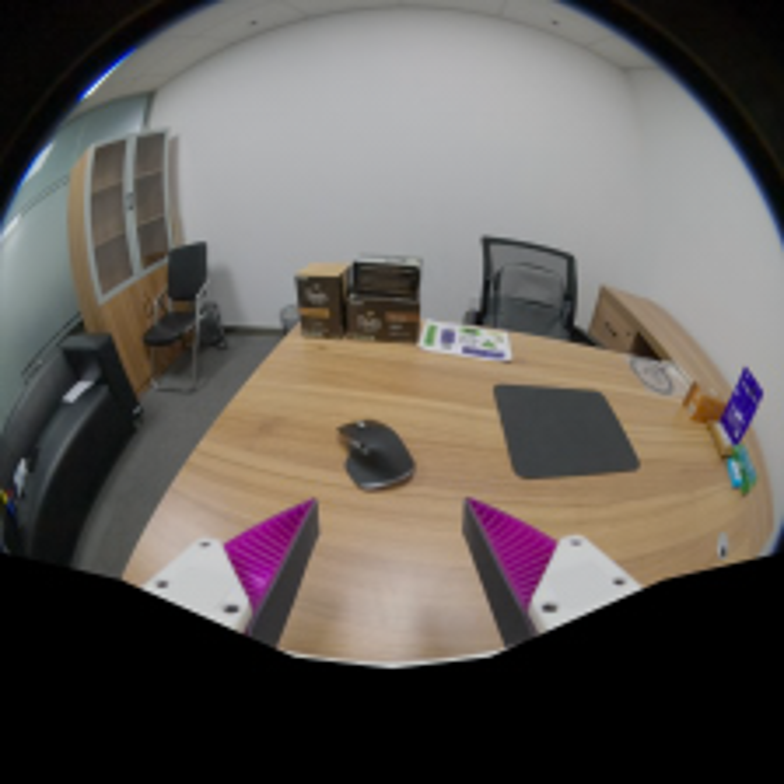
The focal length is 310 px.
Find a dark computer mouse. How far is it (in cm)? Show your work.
Position in the image: (379, 460)
Edge pixels: (365, 421), (386, 485)
Size in the image = √((386 - 365)² + (485 - 421)²) = 67 px
Actual size ≈ 8.6 cm
Distance from the camera = focal length × actual size / size in the image = 310 × 8.6 / 67 = 39.8 cm
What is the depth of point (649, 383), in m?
0.559
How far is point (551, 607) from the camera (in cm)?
6.0
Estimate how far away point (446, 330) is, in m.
0.697
